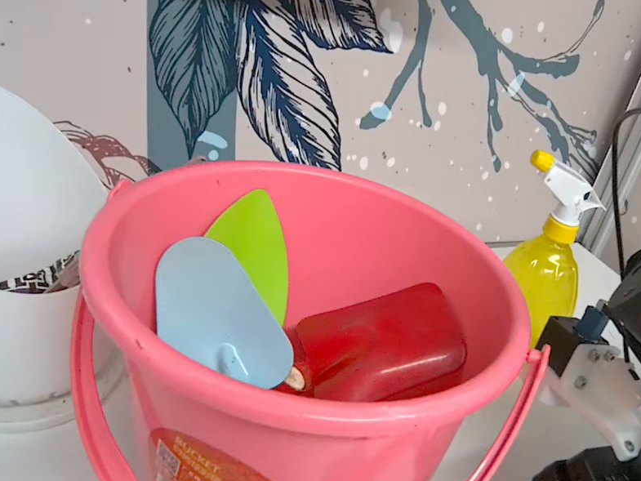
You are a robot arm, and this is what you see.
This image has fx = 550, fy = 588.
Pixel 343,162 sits 67 centimetres from the camera.
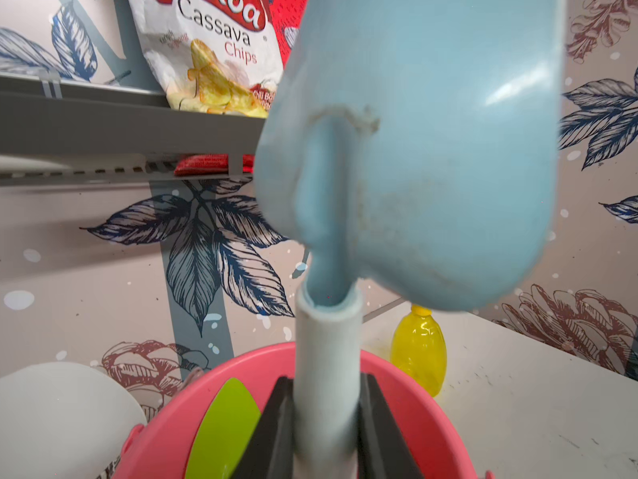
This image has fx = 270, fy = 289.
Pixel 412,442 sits 21 centimetres from the camera.
